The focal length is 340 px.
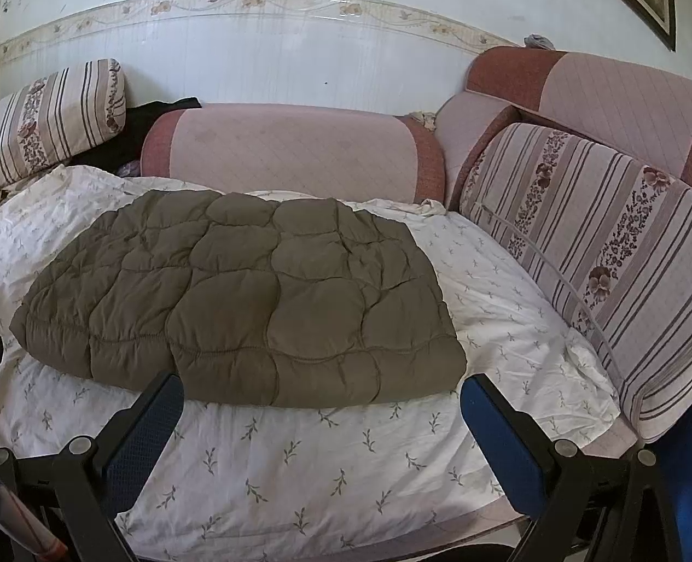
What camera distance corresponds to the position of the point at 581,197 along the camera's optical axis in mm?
498

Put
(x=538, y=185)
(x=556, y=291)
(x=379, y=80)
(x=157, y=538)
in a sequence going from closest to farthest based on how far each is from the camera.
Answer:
1. (x=157, y=538)
2. (x=556, y=291)
3. (x=538, y=185)
4. (x=379, y=80)

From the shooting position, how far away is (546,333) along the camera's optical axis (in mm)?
500

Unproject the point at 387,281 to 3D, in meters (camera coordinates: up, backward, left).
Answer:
(0.000, -0.421, -0.052)

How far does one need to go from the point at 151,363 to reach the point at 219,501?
143 mm

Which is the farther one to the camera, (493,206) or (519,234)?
(493,206)

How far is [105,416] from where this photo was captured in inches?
10.31

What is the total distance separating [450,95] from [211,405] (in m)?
1.15

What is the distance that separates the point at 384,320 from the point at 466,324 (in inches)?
7.89

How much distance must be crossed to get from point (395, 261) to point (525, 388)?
251 mm

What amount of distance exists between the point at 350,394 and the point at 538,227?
1.776 ft

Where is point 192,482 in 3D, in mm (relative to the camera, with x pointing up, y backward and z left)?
(-181, -237, 133)

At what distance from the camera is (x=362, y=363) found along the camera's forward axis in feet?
1.06

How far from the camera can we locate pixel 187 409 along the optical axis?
29.7 cm

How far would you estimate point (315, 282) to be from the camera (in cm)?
37.6

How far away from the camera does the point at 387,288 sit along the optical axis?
0.41 m

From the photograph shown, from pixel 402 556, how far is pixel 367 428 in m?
0.15

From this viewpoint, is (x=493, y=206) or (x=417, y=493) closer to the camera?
(x=417, y=493)

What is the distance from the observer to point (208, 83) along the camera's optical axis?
0.85 meters

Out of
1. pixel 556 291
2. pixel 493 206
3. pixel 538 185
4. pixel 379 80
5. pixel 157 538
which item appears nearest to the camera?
pixel 157 538

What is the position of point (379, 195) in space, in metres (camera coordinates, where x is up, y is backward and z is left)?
(0.217, -0.840, -0.088)

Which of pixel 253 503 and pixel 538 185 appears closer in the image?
pixel 253 503

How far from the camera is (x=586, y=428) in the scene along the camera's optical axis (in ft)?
1.06
